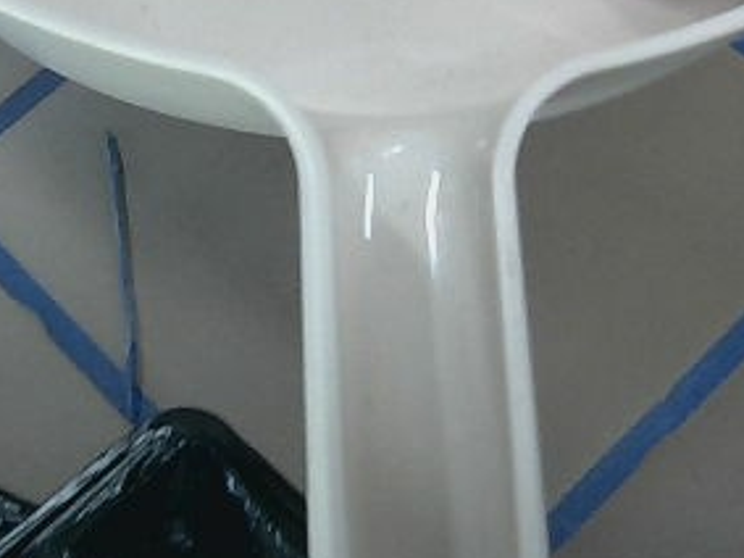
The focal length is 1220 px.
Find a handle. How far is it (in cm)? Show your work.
Pixel: (429, 551)
Edges: (311, 534), (541, 519)
Size in the image = √((541 − 311)² + (534 − 519)²) = 230 px
Actual size ≈ 2.7 cm
Distance = focal length × actual size ÷ size in the image = 1220 × 2.7 ÷ 230 = 14.3 cm
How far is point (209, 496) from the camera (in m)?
0.30
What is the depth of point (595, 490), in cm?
37.4
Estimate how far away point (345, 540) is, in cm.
14.6
